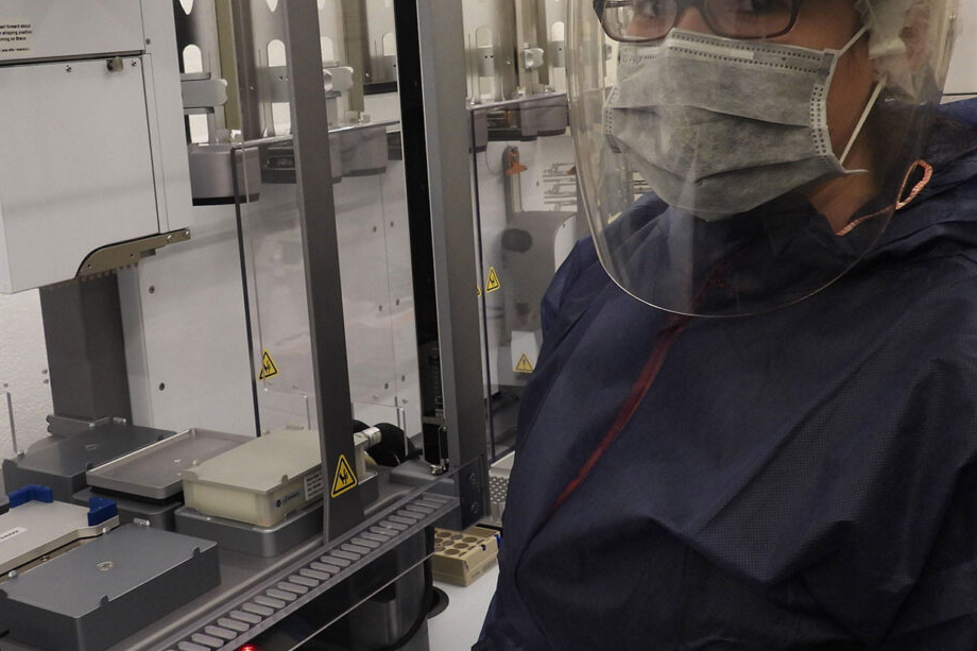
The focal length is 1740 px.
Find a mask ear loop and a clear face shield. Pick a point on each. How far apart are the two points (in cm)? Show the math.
Mask ear loop: at (861, 124), depth ~ 95.5 cm
Clear face shield: at (751, 119), depth ~ 95.2 cm
Difference across the image ~ 6.1 cm
Depth difference = 95.5 - 95.2 = 0.3 cm
Distance = sqrt(difference across the image**2 + depth difference**2) = sqrt(6.1**2 + 0.3**2) = 6.1 cm
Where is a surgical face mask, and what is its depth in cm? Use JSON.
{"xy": [726, 120], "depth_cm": 95.7}
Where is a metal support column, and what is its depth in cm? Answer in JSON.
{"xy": [319, 209], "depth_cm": 123.4}
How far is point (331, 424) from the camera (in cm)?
125.6
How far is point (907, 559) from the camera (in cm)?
90.3
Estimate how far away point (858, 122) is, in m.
0.955
